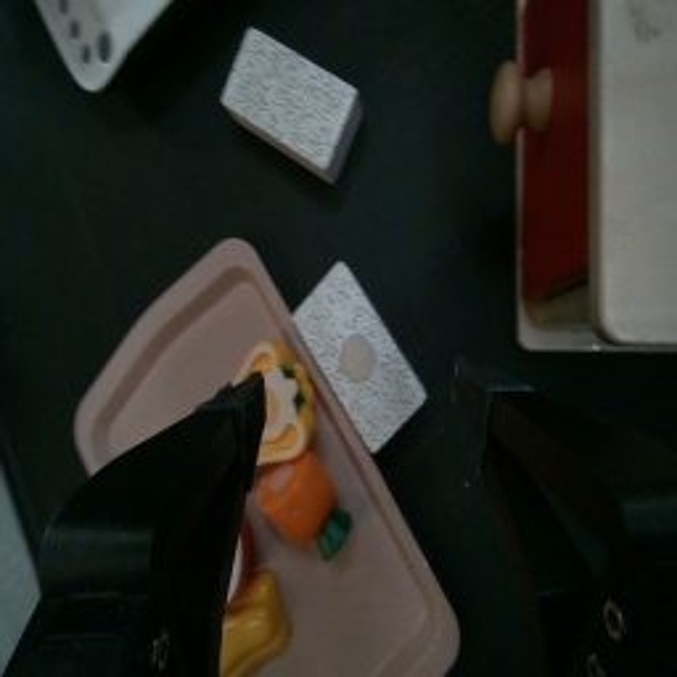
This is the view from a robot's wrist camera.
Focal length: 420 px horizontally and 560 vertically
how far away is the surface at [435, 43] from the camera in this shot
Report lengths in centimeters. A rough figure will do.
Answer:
That's 23 centimeters.
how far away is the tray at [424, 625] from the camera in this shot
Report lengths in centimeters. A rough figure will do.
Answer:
That's 22 centimeters.
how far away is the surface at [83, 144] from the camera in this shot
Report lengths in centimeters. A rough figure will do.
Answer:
That's 29 centimeters.
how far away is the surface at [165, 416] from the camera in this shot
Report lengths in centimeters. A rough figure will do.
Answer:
That's 27 centimeters.
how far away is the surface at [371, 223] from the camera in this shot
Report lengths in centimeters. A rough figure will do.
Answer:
That's 24 centimeters.
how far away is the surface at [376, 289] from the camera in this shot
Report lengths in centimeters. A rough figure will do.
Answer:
That's 24 centimeters.
